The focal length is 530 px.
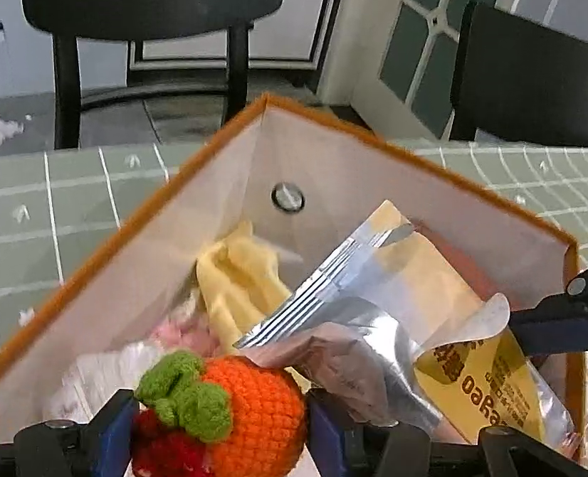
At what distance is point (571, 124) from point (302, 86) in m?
1.589

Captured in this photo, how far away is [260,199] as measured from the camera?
36.6 cm

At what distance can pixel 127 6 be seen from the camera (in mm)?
699

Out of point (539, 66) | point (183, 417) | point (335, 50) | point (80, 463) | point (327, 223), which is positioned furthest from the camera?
point (335, 50)

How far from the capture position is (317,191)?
1.148ft

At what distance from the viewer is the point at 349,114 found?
6.942 ft

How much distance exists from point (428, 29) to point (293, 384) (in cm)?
175.8

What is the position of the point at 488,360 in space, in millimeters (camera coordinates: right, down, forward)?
(64, 38, 162)

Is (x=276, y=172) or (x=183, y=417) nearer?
(x=183, y=417)

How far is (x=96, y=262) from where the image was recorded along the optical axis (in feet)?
0.643

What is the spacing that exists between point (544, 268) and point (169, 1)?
0.657m

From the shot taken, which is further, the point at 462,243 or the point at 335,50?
the point at 335,50

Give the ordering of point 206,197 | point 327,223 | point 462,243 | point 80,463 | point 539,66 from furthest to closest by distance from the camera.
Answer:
point 539,66
point 327,223
point 462,243
point 206,197
point 80,463

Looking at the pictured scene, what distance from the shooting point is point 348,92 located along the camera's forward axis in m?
2.138

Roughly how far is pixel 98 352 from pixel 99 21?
0.628m

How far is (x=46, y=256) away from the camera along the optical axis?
0.329 m

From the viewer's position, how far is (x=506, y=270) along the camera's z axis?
0.324 m

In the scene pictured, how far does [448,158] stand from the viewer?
21.43 inches

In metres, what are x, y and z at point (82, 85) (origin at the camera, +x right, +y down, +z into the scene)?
(-0.735, -0.555, 1.724)

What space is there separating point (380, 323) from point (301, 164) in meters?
0.206

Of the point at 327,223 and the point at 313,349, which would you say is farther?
the point at 327,223

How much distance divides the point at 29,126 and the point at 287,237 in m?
1.543

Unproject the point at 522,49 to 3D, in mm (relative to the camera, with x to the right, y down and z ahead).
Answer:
(324, -266, 664)
